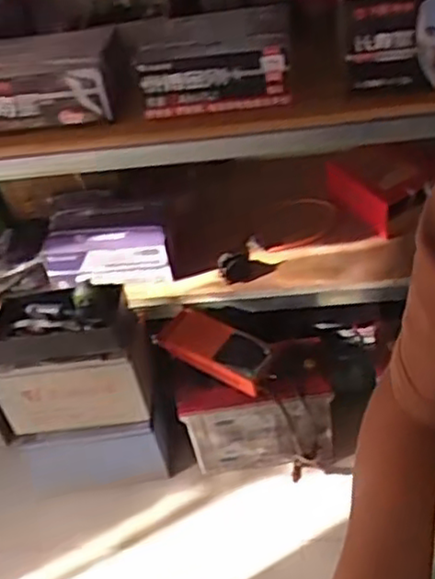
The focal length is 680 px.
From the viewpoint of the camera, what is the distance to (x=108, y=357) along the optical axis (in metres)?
1.486

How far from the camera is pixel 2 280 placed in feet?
5.769

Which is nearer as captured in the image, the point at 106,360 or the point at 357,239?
the point at 106,360

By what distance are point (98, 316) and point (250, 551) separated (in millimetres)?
627

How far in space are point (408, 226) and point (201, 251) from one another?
584 mm

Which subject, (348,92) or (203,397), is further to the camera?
(203,397)

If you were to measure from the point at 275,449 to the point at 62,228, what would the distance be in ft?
2.435

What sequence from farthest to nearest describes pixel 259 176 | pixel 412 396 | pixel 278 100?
pixel 259 176
pixel 278 100
pixel 412 396

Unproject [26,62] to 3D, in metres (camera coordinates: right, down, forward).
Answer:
(-0.365, -0.433, 1.317)

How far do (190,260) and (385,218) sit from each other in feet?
1.917

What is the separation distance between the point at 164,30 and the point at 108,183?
470 mm

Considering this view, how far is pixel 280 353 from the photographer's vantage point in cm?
158.2

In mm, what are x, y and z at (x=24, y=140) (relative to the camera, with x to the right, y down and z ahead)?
(-388, -301, 1387)

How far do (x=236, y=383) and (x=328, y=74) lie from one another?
26.56 inches

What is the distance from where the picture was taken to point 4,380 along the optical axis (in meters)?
1.500

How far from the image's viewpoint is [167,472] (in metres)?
1.704

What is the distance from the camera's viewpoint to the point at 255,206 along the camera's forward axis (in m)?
1.922

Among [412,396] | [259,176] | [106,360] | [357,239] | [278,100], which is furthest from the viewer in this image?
[259,176]

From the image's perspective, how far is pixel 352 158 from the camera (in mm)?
1620

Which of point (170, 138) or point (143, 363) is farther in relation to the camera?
point (143, 363)

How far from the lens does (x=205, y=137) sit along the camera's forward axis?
4.380ft

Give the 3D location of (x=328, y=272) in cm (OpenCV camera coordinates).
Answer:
(25.8, -3.9, 158.0)

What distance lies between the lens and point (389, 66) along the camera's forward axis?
1226 millimetres
